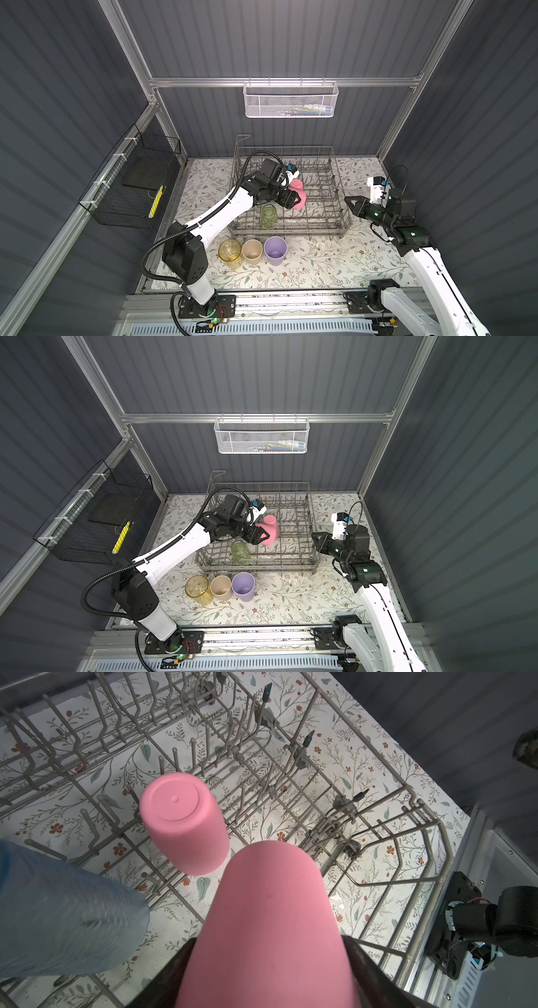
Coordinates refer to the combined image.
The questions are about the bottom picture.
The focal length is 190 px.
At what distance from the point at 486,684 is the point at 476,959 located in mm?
505

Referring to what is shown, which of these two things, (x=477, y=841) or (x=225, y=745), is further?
(x=477, y=841)

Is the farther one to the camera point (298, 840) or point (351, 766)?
point (351, 766)

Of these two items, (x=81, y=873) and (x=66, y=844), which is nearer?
(x=81, y=873)

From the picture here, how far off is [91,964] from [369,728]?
0.624m

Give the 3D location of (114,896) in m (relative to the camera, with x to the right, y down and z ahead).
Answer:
(-0.140, 0.048, 0.170)

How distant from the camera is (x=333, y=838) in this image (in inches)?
12.95

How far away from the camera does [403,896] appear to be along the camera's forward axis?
36.9 centimetres

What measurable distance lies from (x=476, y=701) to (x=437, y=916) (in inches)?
16.45

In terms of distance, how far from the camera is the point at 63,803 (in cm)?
26.3

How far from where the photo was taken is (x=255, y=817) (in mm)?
333

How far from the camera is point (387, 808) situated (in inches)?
16.48

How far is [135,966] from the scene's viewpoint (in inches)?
9.37

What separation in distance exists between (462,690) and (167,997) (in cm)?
64.1

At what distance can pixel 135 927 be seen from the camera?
192mm

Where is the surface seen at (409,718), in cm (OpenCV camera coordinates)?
(35.4, -28.8, 47.5)

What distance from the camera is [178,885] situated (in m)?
0.274
